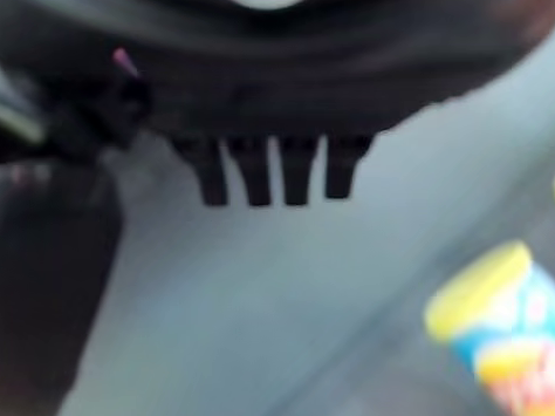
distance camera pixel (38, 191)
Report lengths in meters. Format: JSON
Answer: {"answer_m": 0.061}
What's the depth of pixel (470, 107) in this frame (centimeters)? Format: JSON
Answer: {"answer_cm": 36.7}
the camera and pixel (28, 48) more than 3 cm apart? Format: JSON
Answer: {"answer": true}
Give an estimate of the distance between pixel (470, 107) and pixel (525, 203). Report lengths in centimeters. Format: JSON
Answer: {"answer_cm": 11.4}
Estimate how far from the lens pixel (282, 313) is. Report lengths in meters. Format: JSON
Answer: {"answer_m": 0.291}
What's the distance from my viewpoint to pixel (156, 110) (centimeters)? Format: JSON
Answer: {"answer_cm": 6.6}
